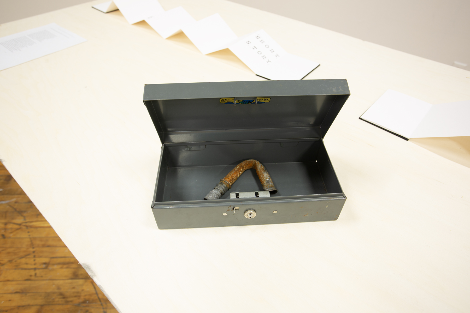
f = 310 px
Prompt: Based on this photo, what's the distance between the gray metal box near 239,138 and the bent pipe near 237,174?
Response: 60 mm

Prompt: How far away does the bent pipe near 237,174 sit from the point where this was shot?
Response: 499 mm

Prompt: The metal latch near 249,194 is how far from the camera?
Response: 461 mm

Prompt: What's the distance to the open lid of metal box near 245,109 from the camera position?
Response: 461 mm

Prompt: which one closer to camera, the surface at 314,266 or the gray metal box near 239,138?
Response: the surface at 314,266

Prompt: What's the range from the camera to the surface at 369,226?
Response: 444 mm

